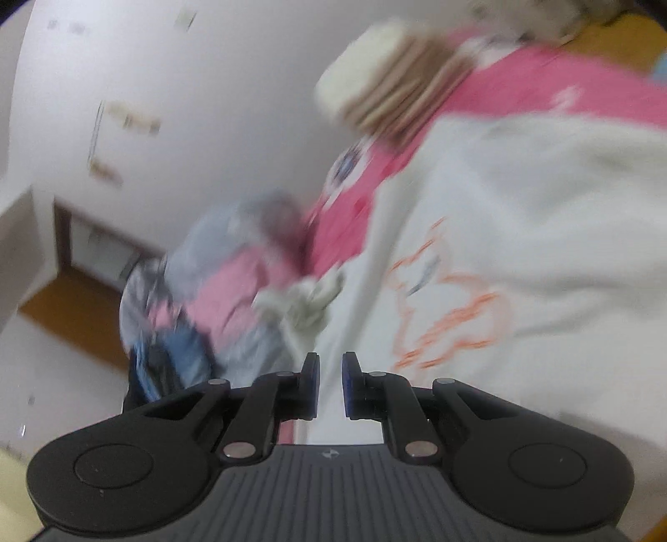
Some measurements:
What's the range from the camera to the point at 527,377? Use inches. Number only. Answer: 6.8
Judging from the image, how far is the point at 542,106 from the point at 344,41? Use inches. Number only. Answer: 46.7
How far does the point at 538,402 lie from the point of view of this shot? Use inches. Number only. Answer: 6.2
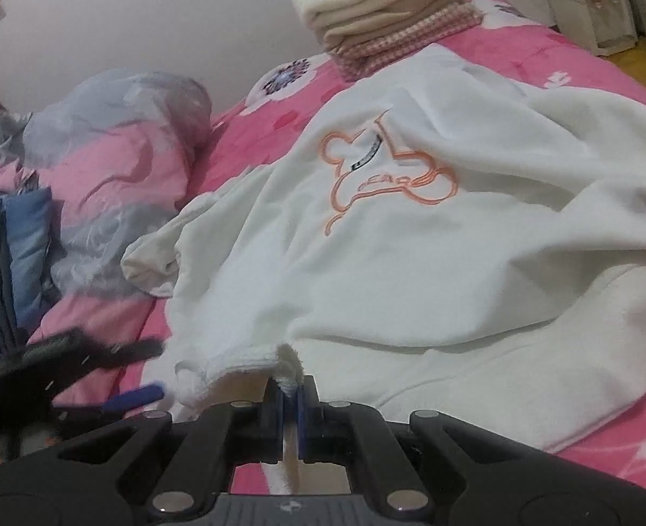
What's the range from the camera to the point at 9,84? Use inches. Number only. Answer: 52.2
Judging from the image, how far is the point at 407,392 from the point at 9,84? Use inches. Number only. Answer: 83.0
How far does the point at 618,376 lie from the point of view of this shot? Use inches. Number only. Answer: 6.0
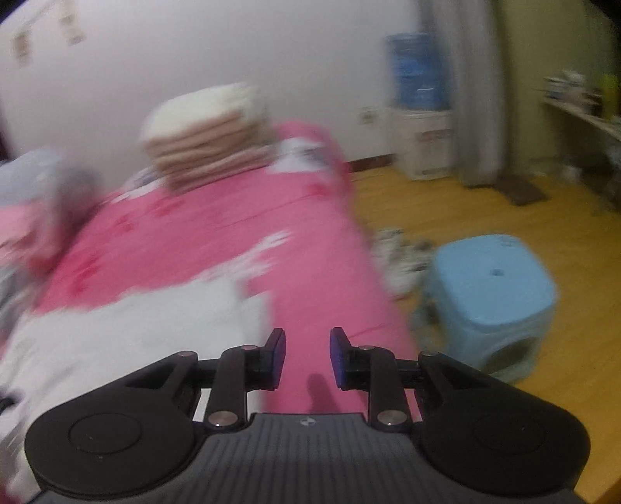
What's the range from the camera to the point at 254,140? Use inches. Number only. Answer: 19.4
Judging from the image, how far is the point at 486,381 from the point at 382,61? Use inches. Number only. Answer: 59.9
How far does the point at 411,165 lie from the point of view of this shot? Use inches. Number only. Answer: 50.8
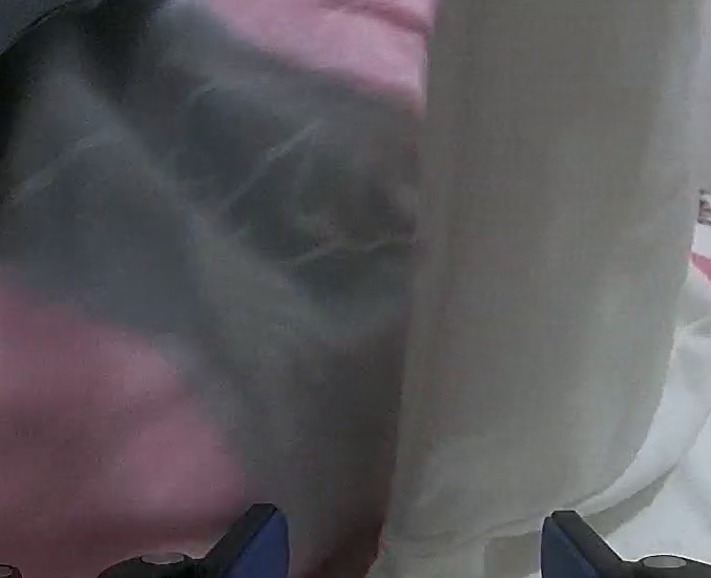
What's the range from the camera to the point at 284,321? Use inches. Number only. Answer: 6.7
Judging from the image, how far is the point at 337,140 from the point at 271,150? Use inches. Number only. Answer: 0.8
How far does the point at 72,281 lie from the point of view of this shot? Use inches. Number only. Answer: 6.1
